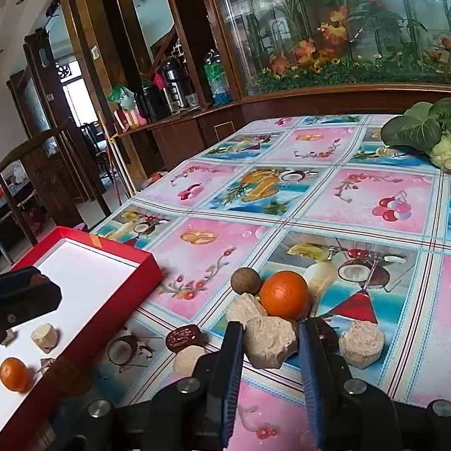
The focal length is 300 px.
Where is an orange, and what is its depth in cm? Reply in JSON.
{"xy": [284, 295], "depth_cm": 18.5}
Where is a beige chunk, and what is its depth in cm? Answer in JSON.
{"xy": [361, 346], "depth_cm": 15.3}
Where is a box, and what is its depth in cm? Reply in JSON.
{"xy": [103, 277], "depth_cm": 29.1}
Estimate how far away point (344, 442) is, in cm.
6.5
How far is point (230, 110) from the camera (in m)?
1.394
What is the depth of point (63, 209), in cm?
101.0
